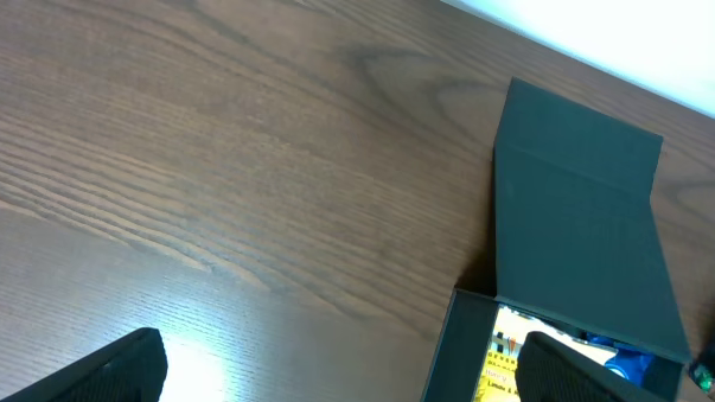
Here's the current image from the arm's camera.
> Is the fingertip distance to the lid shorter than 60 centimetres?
Yes.
